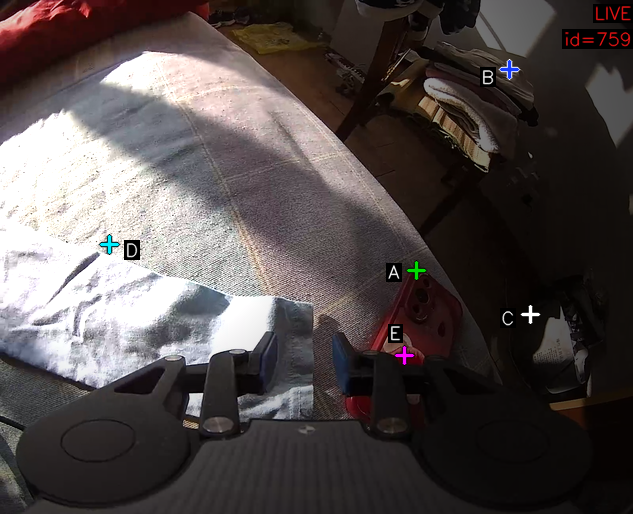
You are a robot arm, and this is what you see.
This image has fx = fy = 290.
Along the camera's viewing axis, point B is 50 cm out.
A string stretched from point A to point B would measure 71 cm.
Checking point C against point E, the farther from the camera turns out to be point C.
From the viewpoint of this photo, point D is 21 cm away.
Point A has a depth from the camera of 28 cm.
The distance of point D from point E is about 27 cm.
